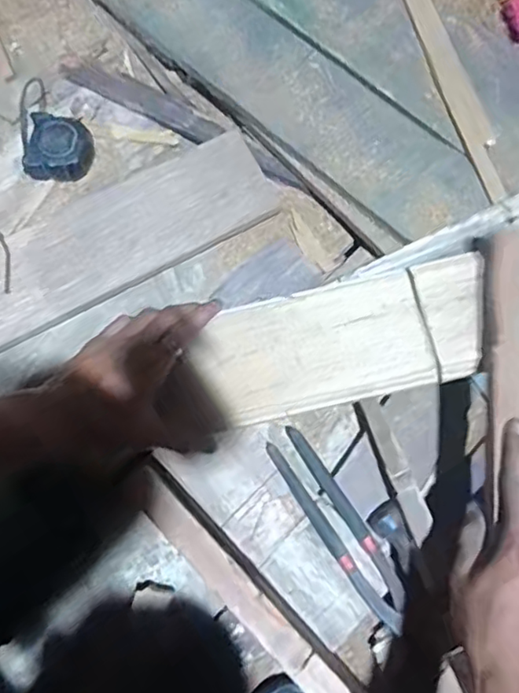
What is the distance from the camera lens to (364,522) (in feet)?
1.862

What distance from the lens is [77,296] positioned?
0.620m

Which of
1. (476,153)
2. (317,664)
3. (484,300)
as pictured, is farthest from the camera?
(476,153)

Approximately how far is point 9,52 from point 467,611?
0.750 m

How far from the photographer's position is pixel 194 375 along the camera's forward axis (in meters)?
0.526

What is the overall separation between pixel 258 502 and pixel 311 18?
52.4cm

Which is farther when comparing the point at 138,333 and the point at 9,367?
the point at 9,367

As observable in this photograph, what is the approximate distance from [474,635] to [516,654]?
27 millimetres

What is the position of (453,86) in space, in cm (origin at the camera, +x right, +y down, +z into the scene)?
(21.3, -28.7, 62.0)

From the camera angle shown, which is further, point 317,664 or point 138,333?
point 138,333

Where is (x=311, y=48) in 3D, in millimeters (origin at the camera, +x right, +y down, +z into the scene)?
(58, -335, 638)

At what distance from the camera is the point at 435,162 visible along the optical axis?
0.606 m

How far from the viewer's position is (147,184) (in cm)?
64.0

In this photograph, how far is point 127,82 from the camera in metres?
0.698

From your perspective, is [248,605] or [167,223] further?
[167,223]

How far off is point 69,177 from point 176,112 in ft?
0.472

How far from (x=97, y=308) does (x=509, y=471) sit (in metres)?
0.429

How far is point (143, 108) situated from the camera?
68.7cm

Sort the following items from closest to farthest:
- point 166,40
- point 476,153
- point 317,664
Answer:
point 317,664, point 476,153, point 166,40

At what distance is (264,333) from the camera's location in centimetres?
52.7

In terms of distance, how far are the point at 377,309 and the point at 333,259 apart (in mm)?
154

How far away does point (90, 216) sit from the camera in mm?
634

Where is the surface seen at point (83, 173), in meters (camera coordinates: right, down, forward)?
(-0.197, -0.197, 0.668)
